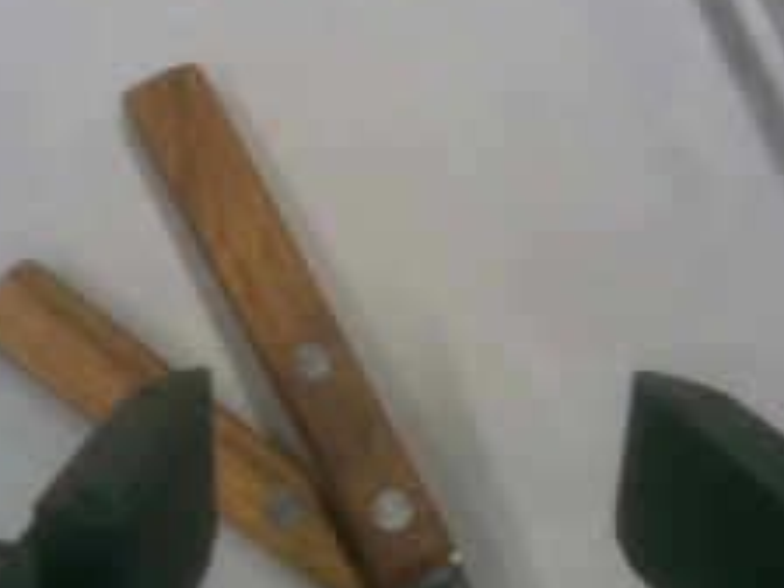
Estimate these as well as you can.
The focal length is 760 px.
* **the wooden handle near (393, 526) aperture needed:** 0.5 in
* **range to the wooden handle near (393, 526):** 4.7 in
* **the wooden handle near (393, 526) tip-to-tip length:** 3.9 in
